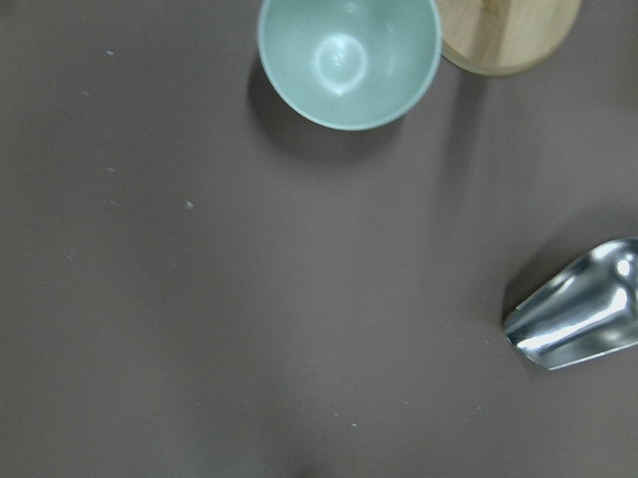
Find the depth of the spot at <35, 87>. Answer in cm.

36.7 cm.

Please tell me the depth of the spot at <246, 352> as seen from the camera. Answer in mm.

401 mm.

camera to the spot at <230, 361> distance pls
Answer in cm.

40.0 cm.

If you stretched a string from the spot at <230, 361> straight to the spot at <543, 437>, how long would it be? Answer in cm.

30.4 cm.

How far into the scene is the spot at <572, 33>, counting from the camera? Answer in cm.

41.0 cm.

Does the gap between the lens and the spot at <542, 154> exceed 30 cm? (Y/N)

Y.

